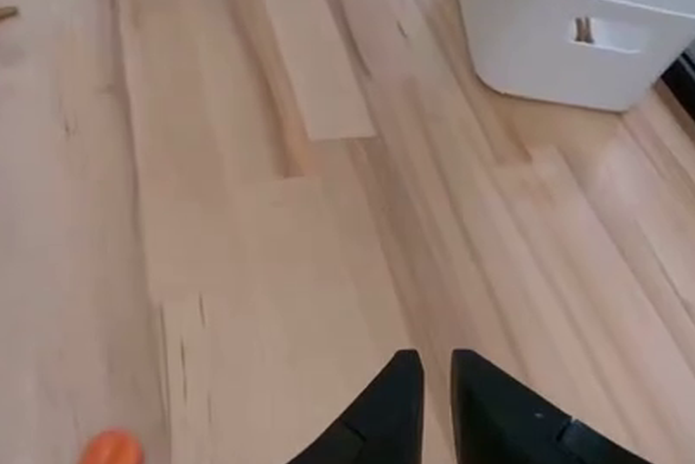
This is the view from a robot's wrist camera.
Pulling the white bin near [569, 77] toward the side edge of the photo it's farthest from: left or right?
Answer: left
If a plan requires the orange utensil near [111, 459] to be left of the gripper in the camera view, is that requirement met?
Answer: yes
